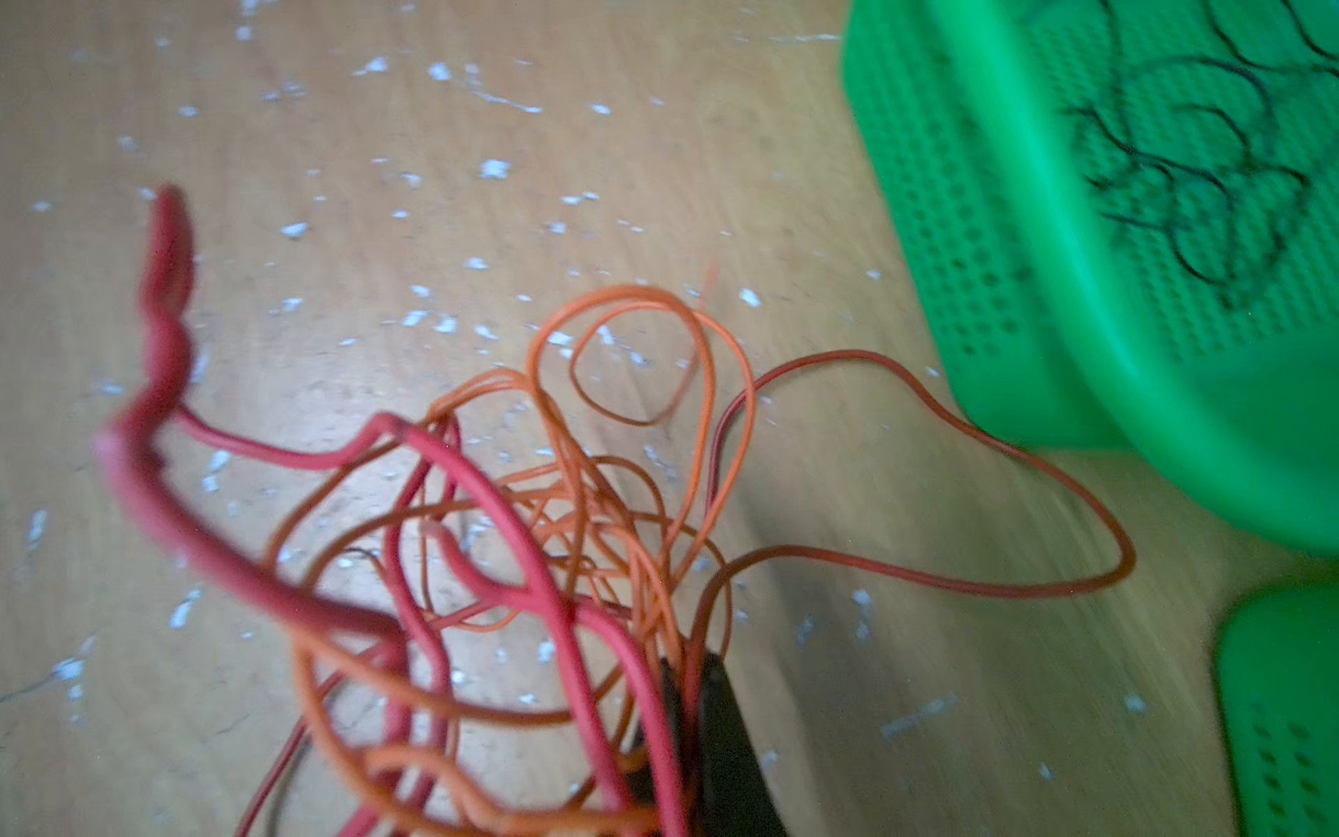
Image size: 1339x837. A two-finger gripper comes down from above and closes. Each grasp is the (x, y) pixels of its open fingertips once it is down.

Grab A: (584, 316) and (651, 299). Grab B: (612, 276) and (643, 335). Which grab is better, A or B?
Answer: B

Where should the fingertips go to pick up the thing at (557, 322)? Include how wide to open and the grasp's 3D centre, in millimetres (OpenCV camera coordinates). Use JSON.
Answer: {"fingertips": [[615, 273], [621, 341]], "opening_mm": 27, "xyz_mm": [-26, -39, 185]}

